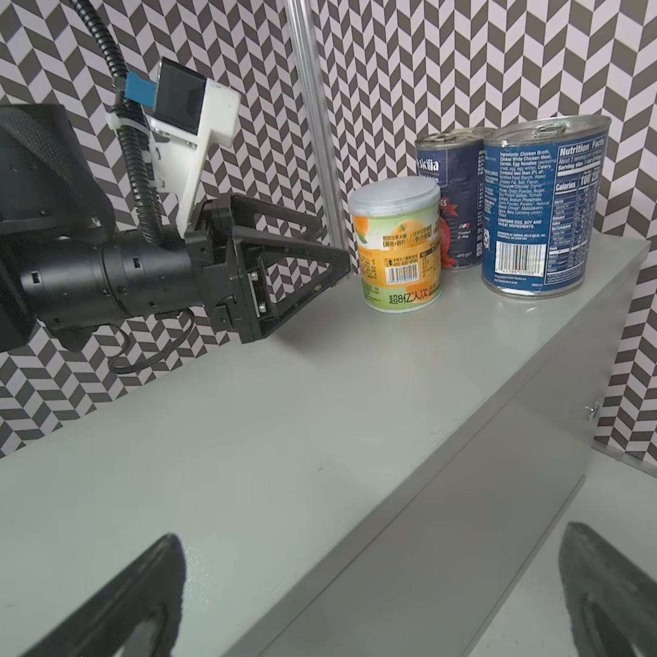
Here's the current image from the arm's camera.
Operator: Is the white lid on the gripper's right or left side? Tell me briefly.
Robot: right
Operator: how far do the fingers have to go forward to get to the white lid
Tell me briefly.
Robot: 23.5 cm in the pointing direction.
